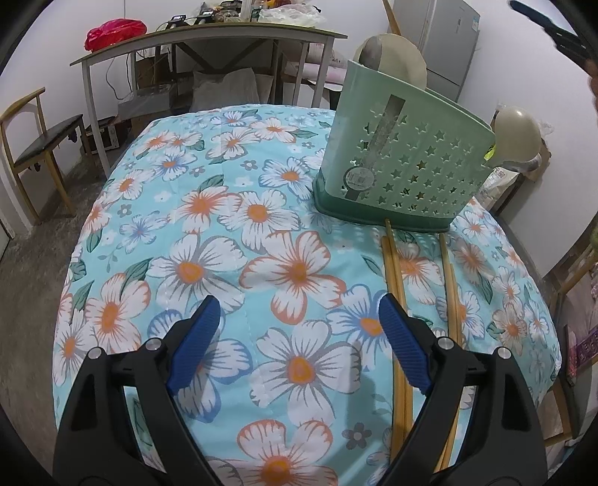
Say how far the green star-perforated utensil holder located at x=404, y=165 is from the floral-clothed table located at x=209, y=209. I need it in inches. Number only.
6.7
Estimate depth: the green star-perforated utensil holder located at x=404, y=165. I need it in inches. Number only.
6.8
Order the spot at pixel x=197, y=388 and the floral-clothed table located at x=209, y=209 by distance to the camera: which is closest?
spot at pixel x=197, y=388
Estimate depth: the spot at pixel x=280, y=231. I need it in inches. Number only.
7.1
Report the point-to-point distance between the spot at pixel x=348, y=301 and the spot at pixel x=457, y=217. I need it in inches. Number only.
9.2
Let me know the depth of the spot at pixel x=369, y=317. I need it in inches. Number only.
6.0
